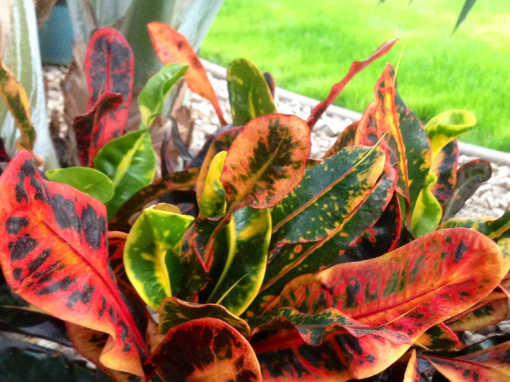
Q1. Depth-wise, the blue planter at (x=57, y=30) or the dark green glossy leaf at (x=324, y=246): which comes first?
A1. The dark green glossy leaf.

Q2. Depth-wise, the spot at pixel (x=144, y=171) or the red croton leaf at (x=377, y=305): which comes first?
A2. The red croton leaf at (x=377, y=305).

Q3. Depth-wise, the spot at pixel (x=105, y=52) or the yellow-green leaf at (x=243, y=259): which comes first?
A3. The yellow-green leaf at (x=243, y=259).

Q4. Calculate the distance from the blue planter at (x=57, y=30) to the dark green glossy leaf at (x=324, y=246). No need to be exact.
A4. 175 centimeters.

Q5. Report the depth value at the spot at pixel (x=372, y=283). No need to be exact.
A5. 81 centimeters.

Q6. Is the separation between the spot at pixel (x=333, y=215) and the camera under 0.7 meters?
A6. No.

